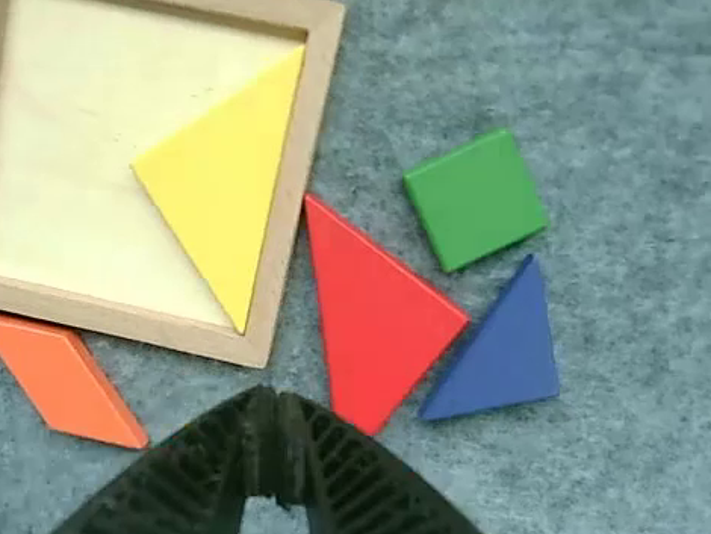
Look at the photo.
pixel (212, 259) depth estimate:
9 in
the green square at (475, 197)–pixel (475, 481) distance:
4 in
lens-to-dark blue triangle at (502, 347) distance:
9 in
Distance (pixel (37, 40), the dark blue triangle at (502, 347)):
7 in
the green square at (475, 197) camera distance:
9 in
